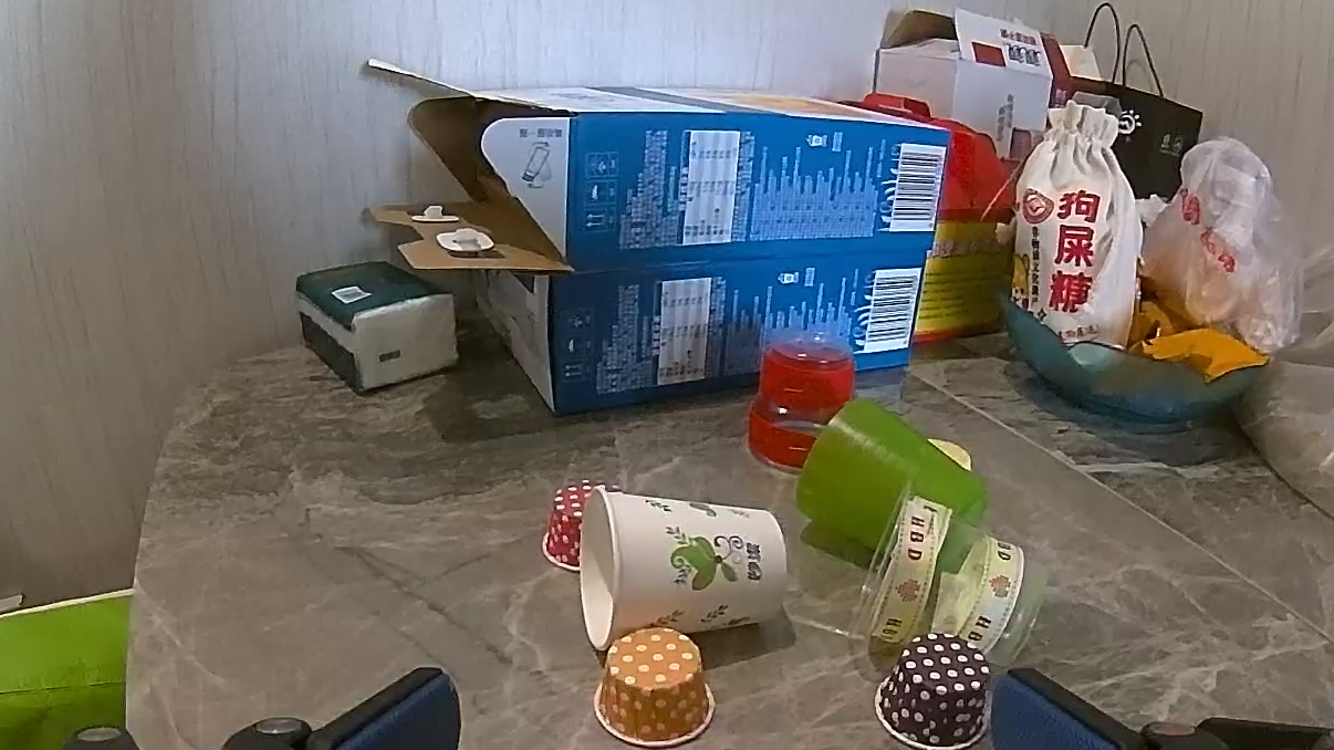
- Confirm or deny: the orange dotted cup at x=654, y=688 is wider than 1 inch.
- yes
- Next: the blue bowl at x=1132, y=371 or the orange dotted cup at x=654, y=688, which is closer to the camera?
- the orange dotted cup
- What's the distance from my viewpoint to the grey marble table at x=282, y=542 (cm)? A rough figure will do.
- 41 centimeters
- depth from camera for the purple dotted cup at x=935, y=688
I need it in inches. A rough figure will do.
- 12 inches
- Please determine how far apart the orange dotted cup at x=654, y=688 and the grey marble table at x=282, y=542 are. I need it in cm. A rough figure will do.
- 25 centimeters
